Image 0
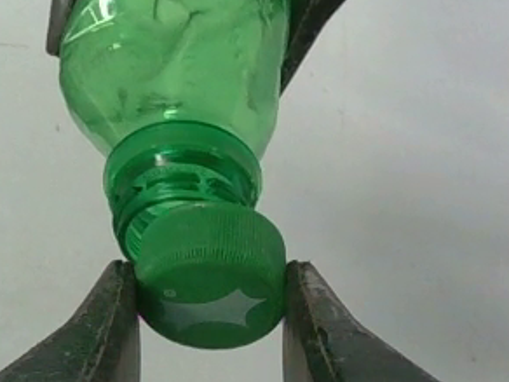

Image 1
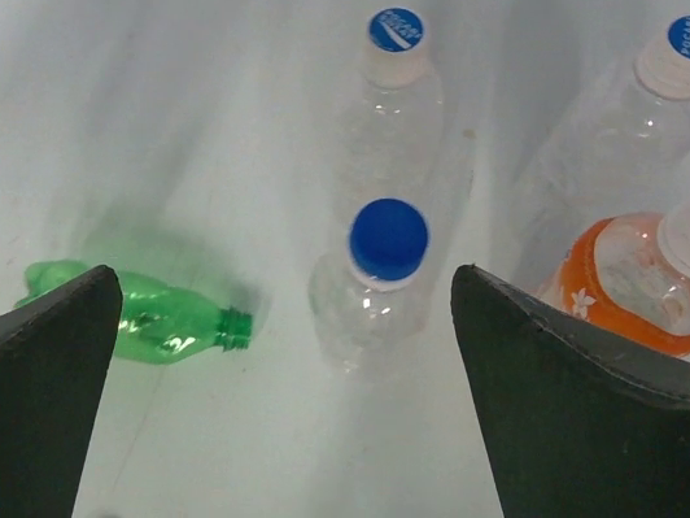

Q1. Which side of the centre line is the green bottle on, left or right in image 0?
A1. left

